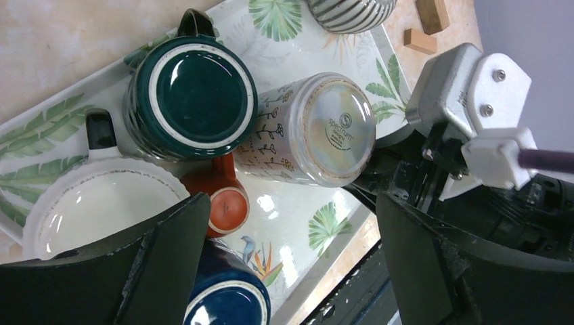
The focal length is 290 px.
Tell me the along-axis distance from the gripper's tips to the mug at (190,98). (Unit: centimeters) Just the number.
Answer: 7.2
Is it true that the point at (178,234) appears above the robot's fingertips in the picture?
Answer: no
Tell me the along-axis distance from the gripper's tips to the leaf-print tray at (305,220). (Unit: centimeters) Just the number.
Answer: 9.2
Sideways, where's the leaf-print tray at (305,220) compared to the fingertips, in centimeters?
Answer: 1.6 to the right
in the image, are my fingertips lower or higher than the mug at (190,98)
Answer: lower
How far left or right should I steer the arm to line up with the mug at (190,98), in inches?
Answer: 2.6 to the left
